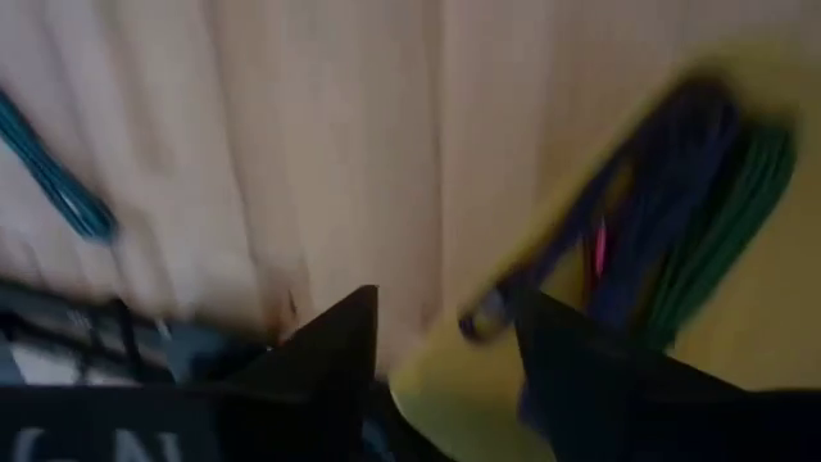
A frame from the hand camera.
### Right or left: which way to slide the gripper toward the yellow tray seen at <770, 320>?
right

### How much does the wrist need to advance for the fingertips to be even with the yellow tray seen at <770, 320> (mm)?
69

